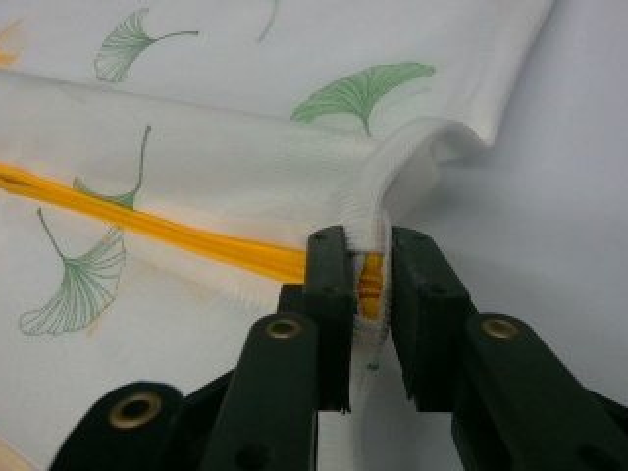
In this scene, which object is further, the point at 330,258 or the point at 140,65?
the point at 140,65

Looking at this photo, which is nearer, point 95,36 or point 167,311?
point 167,311

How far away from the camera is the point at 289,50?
203mm

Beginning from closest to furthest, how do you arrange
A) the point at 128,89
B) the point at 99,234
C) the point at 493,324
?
the point at 493,324, the point at 99,234, the point at 128,89

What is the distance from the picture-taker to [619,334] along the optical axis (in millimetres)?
113

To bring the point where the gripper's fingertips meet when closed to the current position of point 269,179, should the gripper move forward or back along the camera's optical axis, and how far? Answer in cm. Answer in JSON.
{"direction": "forward", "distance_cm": 3.7}

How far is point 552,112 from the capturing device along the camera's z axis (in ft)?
0.48

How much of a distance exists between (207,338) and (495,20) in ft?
0.54

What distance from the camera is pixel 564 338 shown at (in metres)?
0.12

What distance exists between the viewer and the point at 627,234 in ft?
0.40

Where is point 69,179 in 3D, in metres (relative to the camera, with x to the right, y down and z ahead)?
(-0.112, -0.026, 0.200)

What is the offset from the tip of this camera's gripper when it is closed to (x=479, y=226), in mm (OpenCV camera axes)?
(41, -9, 24)

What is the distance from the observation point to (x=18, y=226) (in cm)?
20.9

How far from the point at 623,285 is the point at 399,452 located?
0.258 ft

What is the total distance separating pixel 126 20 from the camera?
0.26m

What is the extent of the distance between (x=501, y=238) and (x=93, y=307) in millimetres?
153

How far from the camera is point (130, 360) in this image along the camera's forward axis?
151 millimetres

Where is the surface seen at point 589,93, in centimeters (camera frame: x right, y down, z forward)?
(9.7, -5.0, 14.5)

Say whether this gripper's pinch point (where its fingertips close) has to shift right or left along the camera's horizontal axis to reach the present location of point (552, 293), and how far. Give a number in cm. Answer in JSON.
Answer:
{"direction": "right", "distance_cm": 5.7}

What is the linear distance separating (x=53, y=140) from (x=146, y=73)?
5.9cm

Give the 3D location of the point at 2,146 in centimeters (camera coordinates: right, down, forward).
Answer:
(-16.0, -4.6, 22.4)

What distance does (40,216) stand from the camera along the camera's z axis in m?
0.20

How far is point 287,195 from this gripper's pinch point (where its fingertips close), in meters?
0.04

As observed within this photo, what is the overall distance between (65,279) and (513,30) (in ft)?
0.68

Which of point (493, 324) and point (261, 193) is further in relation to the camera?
point (261, 193)

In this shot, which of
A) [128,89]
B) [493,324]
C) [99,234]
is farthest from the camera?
[128,89]

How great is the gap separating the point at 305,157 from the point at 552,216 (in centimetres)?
8.1
